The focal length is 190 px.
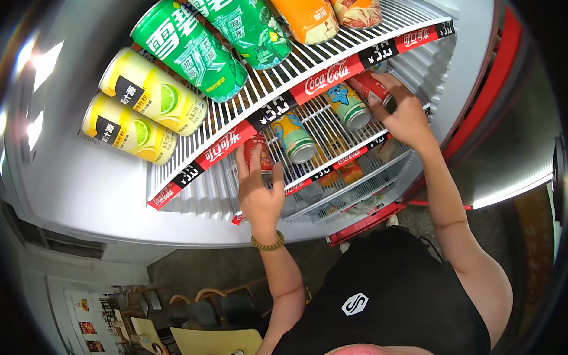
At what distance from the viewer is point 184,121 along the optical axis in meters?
0.191

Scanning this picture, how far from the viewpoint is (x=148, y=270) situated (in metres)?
2.370

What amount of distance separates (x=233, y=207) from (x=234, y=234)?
6.3cm

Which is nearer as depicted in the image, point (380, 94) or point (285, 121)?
point (380, 94)

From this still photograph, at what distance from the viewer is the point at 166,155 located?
0.712 ft

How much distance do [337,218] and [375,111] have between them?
1.040 meters

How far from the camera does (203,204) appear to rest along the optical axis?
0.337m

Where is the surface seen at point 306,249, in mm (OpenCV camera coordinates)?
(197, 621, 1518)

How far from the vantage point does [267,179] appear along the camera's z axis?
14.89 inches

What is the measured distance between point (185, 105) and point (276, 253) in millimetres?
326

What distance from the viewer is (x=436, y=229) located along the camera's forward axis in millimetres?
298

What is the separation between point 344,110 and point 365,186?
77.5 cm

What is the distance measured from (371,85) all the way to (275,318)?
501 mm

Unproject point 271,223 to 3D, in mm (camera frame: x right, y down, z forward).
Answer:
(-23, 85, 340)

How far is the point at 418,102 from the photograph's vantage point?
233 mm

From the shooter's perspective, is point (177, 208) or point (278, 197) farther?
point (278, 197)

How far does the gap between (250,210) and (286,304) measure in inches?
9.00

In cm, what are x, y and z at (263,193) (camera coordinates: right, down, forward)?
(-3.8, 3.0, 33.5)

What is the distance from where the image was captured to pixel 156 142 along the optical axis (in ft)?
0.646

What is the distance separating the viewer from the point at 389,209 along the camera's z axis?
1.078 metres
